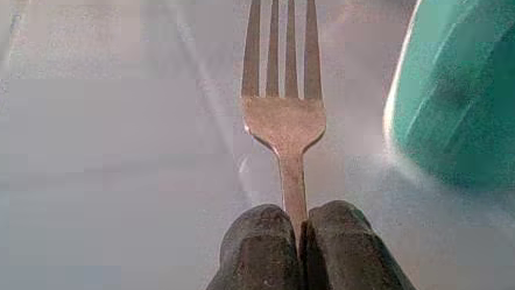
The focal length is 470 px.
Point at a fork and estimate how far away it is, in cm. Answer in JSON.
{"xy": [287, 122], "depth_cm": 12.5}
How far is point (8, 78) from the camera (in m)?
0.25
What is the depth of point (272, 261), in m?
0.07
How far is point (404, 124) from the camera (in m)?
0.21
